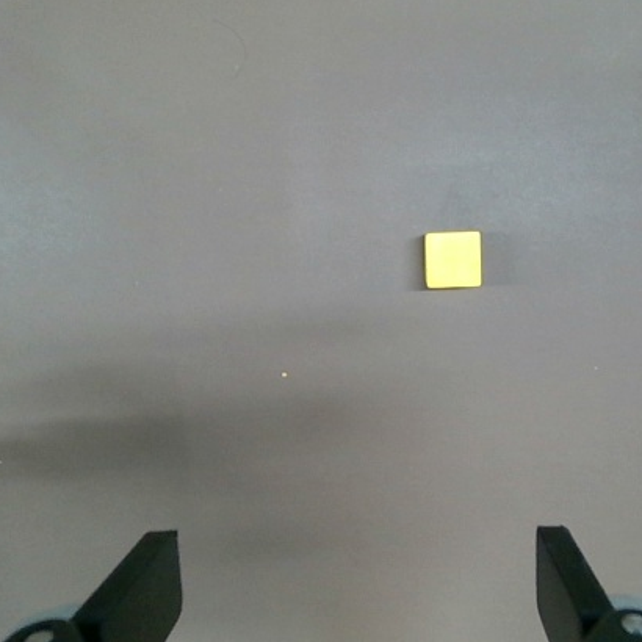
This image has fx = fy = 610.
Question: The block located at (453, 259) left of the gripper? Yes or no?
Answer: no

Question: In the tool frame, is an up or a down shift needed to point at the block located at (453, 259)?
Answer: up

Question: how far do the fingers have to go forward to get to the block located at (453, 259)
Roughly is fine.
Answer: around 16 in

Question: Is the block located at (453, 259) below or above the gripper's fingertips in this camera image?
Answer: above

